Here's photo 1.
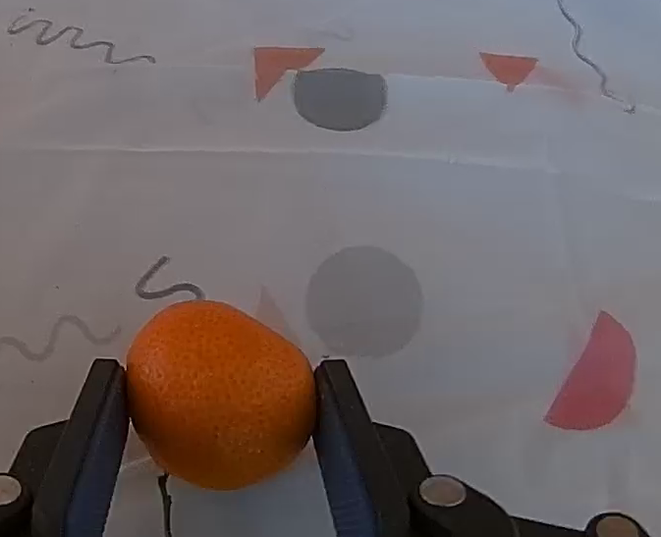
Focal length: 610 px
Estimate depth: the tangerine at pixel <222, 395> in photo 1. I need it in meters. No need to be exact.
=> It's about 0.11 m away.
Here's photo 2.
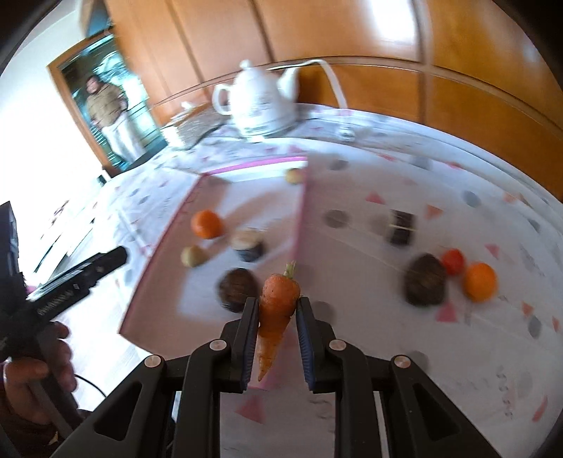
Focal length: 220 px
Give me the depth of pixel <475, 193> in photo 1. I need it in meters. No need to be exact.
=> 0.18 m, roughly.
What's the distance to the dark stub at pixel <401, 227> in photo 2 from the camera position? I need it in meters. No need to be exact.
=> The camera is 0.19 m from the dark stub at pixel <401, 227> in photo 2.
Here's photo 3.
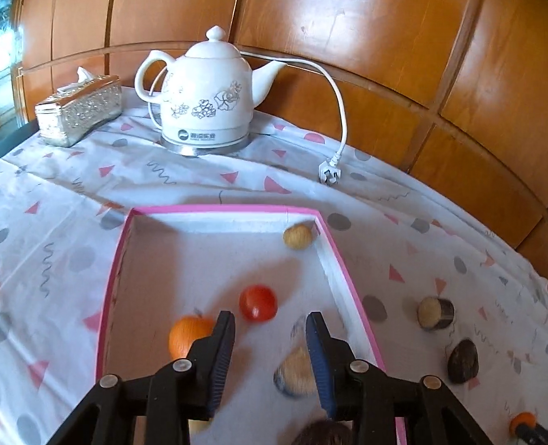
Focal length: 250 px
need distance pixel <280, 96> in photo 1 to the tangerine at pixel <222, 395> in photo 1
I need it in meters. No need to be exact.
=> Somewhere around 0.11 m.
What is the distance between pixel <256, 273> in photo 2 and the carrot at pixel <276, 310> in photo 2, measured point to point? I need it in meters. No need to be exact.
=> Approximately 0.13 m.
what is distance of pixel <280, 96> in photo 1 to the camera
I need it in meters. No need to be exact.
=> About 0.19 m.
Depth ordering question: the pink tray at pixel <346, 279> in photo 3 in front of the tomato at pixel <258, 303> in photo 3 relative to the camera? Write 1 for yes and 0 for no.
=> 0
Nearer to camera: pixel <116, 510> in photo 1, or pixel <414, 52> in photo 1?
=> Pretty sure it's pixel <116, 510> in photo 1.
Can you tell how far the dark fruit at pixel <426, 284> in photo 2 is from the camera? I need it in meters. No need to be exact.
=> Roughly 0.16 m.
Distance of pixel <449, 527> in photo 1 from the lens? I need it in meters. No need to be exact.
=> Depth: 0.08 m.
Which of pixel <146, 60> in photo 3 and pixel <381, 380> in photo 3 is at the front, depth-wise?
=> That's pixel <381, 380> in photo 3.
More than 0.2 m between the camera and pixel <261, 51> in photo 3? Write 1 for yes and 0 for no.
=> 1
